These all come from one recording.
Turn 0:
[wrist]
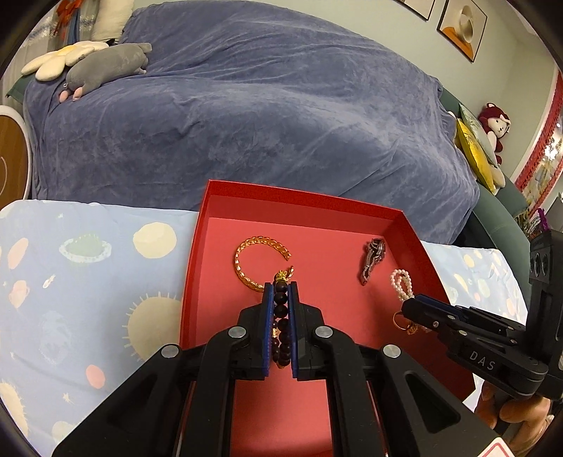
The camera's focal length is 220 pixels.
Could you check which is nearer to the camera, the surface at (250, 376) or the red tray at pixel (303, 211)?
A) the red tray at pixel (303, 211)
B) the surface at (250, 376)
B
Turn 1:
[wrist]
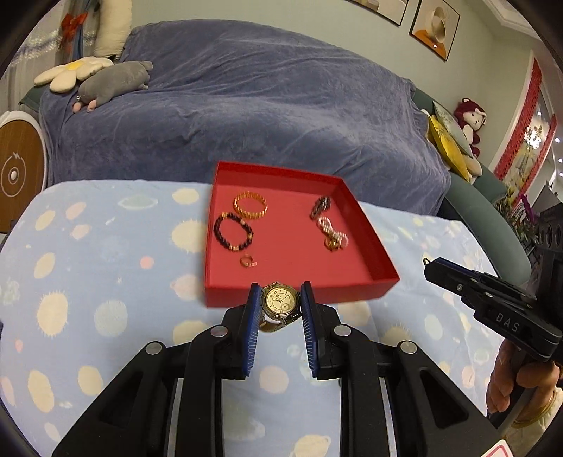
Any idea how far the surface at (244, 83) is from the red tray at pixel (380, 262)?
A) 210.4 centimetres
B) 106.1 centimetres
B
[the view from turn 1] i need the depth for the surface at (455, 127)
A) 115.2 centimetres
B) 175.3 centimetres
A
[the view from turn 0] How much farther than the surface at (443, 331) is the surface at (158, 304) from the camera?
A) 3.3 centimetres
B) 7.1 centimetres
A
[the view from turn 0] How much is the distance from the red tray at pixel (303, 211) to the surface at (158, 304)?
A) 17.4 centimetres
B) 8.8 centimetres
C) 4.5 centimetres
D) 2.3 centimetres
A
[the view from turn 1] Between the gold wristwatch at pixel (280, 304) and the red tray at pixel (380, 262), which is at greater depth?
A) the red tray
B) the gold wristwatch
A
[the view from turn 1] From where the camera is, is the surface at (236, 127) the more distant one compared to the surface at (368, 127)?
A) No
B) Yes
A
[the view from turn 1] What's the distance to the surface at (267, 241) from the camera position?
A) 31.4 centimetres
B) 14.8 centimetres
A
